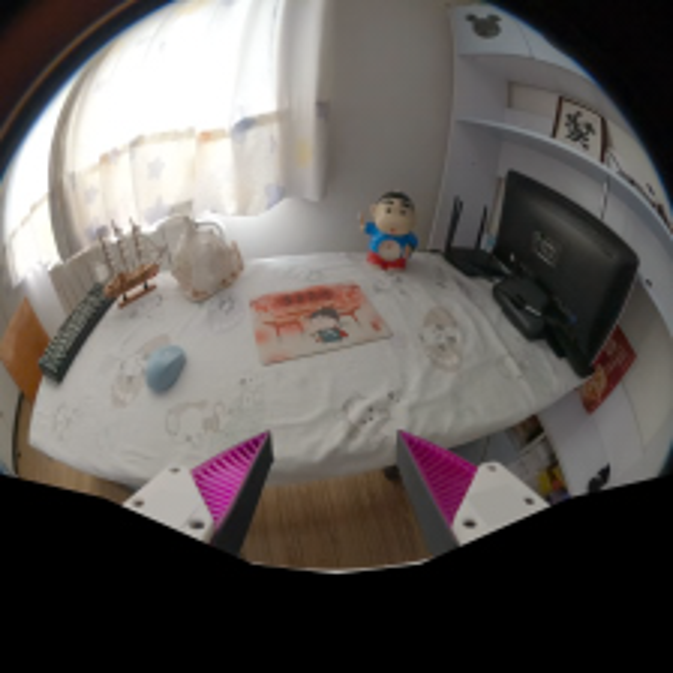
Question: how far away is the table at (301, 407) from the mouse at (166, 371)
Reply in plain English.
Answer: ~24.2 cm

Question: Which is at a greater distance from the camera, the table or the flat orange-red mat? Reply in plain English.
Answer: The flat orange-red mat lies farther out.

Question: Length of the flat orange-red mat (longest side)? Reply in plain English.
Answer: 26.1 cm, roughly.

Question: the depth at the mouse? Reply in plain English.
Answer: 37.7 cm, roughly.

